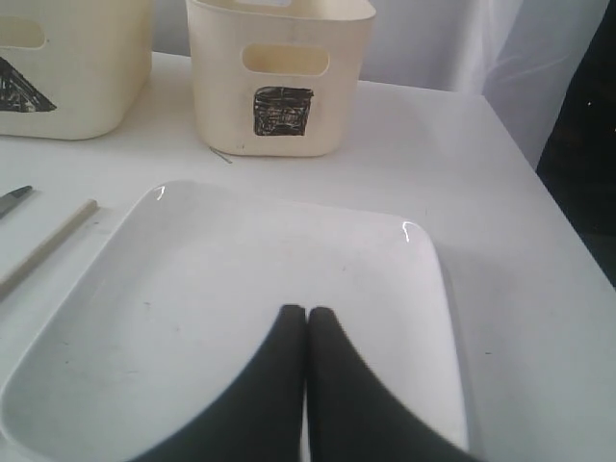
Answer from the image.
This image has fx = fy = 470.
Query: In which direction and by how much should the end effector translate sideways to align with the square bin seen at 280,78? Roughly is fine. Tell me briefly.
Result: Probably 0.02 m left.
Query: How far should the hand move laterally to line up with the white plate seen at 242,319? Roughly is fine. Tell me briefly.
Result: For the white plate seen at 242,319: 0.04 m left.
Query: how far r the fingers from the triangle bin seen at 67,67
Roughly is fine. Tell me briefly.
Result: roughly 0.40 m
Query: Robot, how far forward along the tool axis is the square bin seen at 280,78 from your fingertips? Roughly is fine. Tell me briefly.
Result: 0.35 m more.
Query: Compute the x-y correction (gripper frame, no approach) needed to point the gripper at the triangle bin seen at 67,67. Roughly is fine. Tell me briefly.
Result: You'd move 0.21 m left and 0.04 m up.
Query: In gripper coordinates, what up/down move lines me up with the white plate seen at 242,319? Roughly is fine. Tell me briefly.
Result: You'd move 0.11 m down.
